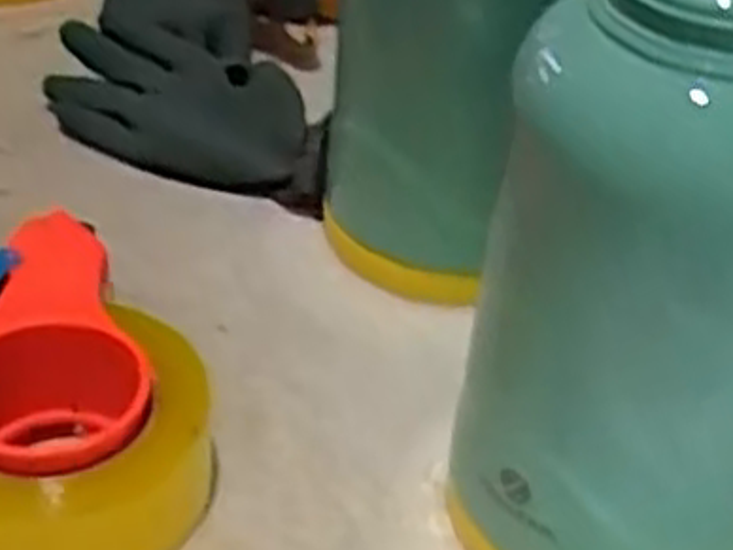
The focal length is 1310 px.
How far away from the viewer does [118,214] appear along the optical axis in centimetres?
72.4

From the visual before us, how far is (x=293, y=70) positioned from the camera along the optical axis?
83.6 cm

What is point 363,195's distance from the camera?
69.0 centimetres

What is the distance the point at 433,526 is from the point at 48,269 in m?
0.199

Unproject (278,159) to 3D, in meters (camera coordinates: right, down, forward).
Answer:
(-0.048, -0.063, 0.716)

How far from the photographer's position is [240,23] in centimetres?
84.9

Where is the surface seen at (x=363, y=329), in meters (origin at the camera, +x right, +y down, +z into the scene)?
(-0.001, 0.027, 0.634)

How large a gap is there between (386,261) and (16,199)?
8.50 inches

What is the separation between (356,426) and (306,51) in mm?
333

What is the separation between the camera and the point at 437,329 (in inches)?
24.73

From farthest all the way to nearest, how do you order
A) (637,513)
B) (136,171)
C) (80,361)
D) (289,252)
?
(136,171), (289,252), (80,361), (637,513)

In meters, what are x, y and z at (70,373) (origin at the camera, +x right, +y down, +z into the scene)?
(-0.121, 0.040, 0.541)

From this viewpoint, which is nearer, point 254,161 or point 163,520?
point 163,520

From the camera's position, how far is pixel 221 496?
537 millimetres

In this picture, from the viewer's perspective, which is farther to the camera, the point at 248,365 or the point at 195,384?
the point at 248,365

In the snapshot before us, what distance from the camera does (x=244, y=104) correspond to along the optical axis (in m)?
0.771

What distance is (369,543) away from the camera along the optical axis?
1.763 feet

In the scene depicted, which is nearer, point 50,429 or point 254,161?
point 50,429

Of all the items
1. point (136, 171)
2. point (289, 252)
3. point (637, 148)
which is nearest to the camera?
point (637, 148)

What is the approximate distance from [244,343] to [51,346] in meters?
0.119

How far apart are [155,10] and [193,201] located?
160 mm

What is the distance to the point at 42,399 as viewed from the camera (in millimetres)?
540

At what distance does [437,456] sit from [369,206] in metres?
0.183
